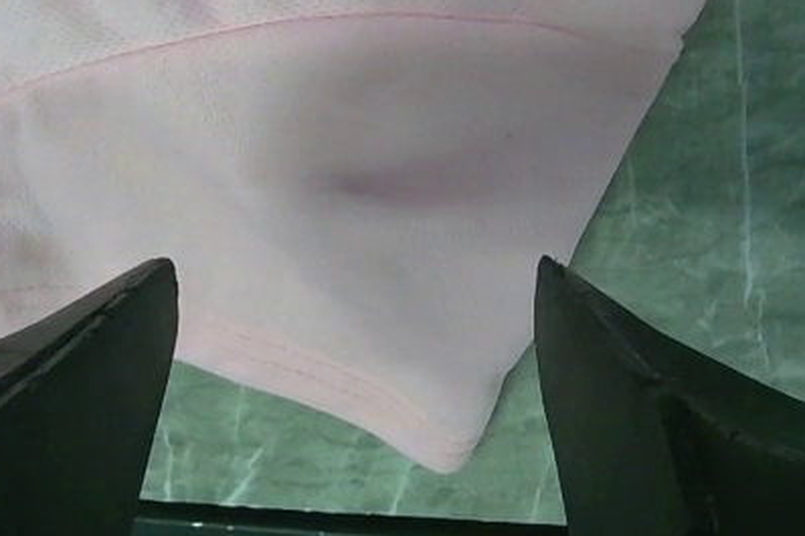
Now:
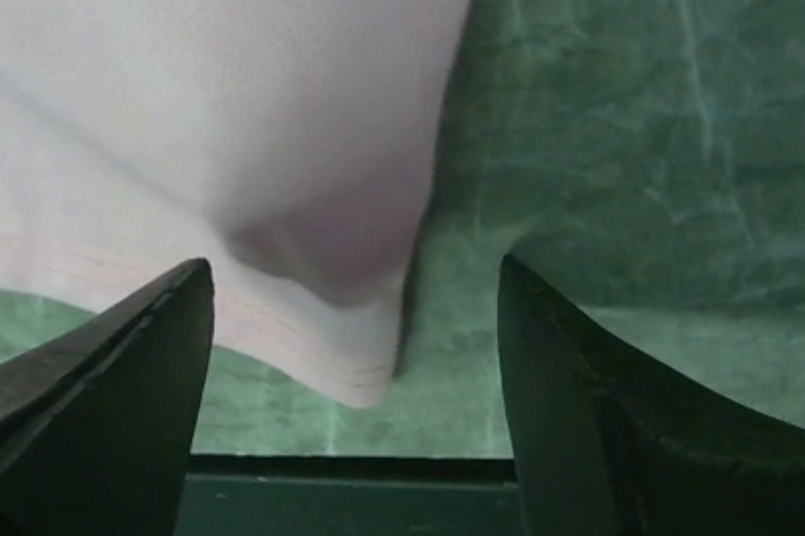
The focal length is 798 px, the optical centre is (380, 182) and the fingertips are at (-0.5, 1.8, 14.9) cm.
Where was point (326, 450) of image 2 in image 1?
[389, 509]
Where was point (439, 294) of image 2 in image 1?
[524, 385]
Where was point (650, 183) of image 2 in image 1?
[703, 316]
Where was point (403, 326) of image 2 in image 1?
[493, 409]
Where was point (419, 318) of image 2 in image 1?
[503, 403]
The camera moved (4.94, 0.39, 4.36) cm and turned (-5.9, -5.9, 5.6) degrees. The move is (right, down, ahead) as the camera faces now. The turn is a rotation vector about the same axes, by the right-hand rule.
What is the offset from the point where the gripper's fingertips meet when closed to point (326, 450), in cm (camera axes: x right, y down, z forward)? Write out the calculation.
Same point in image 1: (389, 509)
Lens distortion: small
Corrected for the turn = (389, 509) rotated by (5.9, 5.9, -5.6) degrees = (497, 413)
Shift in x = 497 − 326 = 171 px
Pixels from centre = 497 − 380 = 117 px
Depth = (focal length × move right − pixels from centre × move ahead) / shift = (798 × 4.94 − 117 × 4.36) / 171 = (3942.12 − 510.12) / 171 = 3432 / 171 = 20.1 cm
Right of the camera = (x − centre x) × depth / focal length = (326 − 380) × 20.1 / 798 = -1.4 cm
Down from the camera = (y − centre y) × depth / focal length = (450 − 182) × 20.1 / 798 = 6.8 cm
Offset = (right, down, depth) − fingertips = (-1.4, 6.8, 20.1) − (-0.5, 1.8, 14.9) = (-0.9, 5.0, 5.2) cm
If I closed now, would that point be between the fingertips? no
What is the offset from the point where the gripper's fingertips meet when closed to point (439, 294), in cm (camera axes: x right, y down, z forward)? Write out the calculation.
Same point in image 1: (524, 385)
Lens distortion: small
Corrected for the turn = (524, 385) rotated by (5.9, 5.9, -5.6) degrees = (622, 284)
Shift in x = 622 − 439 = 183 px
Pixels from centre = 622 − 380 = 242 px
Depth = (focal length × move right − pixels from centre × move ahead) / shift = (798 × 4.94 − 242 × 4.36) / 183 = (3942.12 − 1055.12) / 183 = 2887 / 183 = 15.8 cm
Right of the camera = (x − centre x) × depth / focal length = (439 − 380) × 15.8 / 798 = 1.2 cm
Down from the camera = (y − centre y) × depth / focal length = (294 − 182) × 15.8 / 798 = 2.2 cm
Offset = (right, down, depth) − fingertips = (1.2, 2.2, 15.8) − (-0.5, 1.8, 14.9) = (1.7, 0.4, 0.9) cm
If I closed now, would that point be between the fingertips? yes
